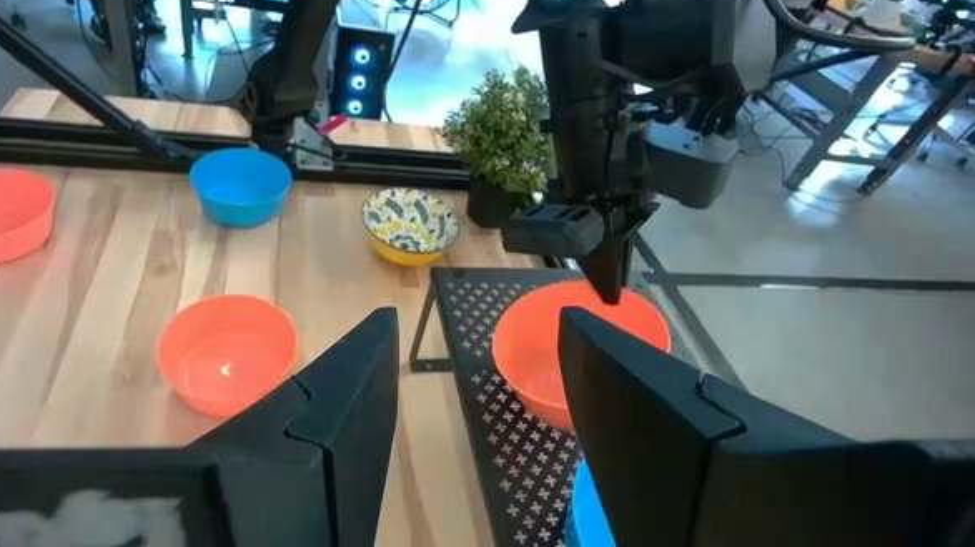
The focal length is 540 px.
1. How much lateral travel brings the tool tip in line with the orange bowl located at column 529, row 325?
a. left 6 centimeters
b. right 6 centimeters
b
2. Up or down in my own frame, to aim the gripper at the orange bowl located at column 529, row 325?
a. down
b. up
a
